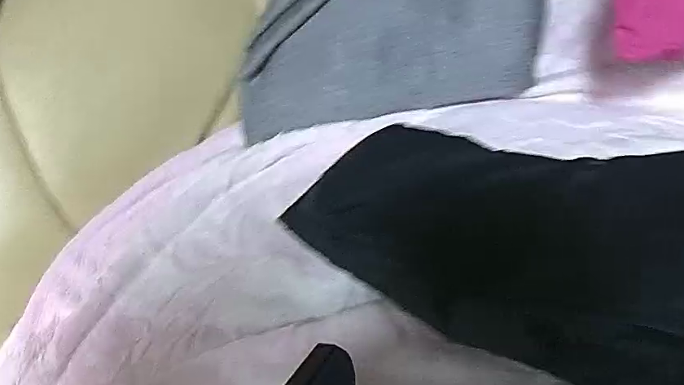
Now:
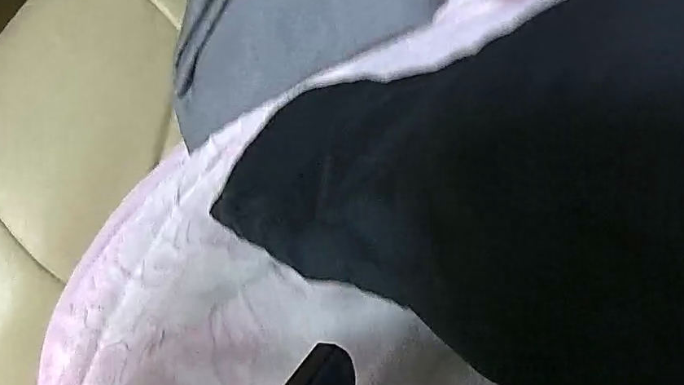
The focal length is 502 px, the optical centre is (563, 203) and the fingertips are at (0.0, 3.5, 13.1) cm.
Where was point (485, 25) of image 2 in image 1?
[585, 124]
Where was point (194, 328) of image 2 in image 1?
[255, 335]
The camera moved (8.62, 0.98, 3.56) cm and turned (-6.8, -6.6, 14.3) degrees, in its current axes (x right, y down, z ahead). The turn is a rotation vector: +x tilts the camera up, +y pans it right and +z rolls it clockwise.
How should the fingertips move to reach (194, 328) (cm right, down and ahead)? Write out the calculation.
Same point in image 1: (255, 335)
Lens distortion: too large to triangulate
Depth ~ 21.6 cm
Right of the camera ~ -20.5 cm
Down from the camera ~ 6.9 cm
Offset = (right, down, depth) - fingertips = (-20.5, 6.9, 21.6) - (0.0, 3.5, 13.1) = (-20.5, 3.4, 8.5) cm
Between the fingers? no
